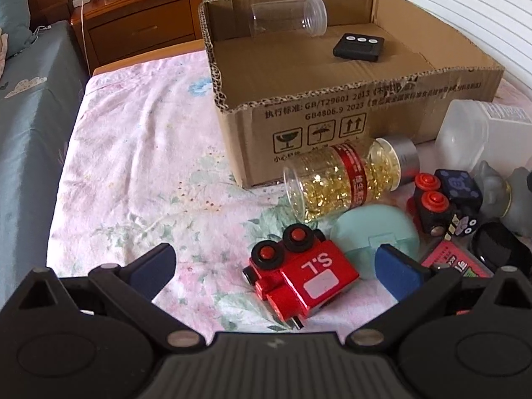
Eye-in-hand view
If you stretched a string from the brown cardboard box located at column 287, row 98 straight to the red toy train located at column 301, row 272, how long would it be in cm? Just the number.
10.0
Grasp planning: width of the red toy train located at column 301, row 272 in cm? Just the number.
5.1
